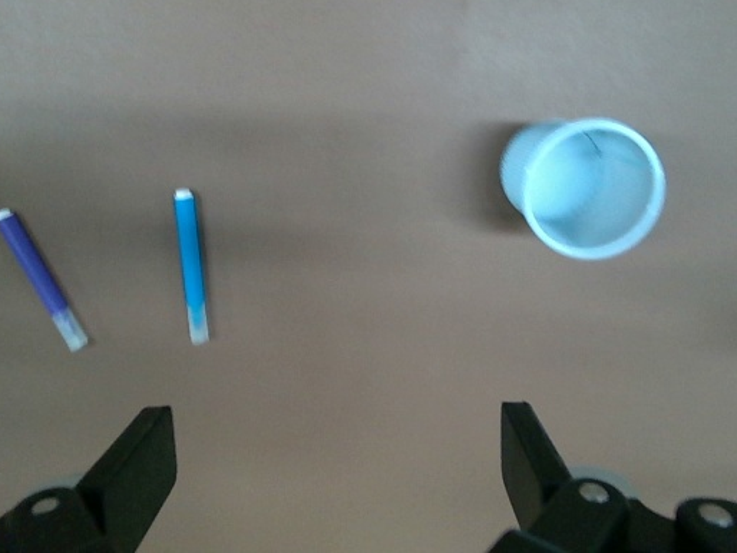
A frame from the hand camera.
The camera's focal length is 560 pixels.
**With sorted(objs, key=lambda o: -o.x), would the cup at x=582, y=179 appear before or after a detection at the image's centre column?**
before

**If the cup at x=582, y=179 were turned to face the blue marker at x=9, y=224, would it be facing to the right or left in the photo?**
left

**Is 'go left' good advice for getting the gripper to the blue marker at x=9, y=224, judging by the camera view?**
yes

